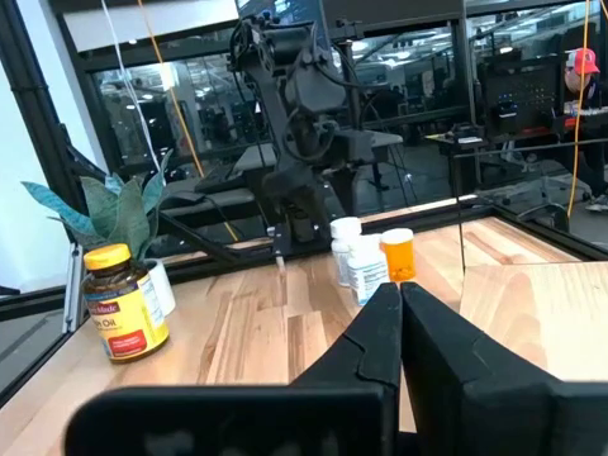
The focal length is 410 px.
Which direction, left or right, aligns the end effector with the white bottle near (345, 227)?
Left.
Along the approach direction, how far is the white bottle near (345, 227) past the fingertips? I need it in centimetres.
Approximately 42.1 centimetres.
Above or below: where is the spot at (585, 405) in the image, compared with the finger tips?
Below.
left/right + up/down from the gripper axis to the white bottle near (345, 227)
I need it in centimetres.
Left 3.8 centimetres, down 13.6 centimetres.
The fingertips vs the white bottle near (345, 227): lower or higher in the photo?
Lower.
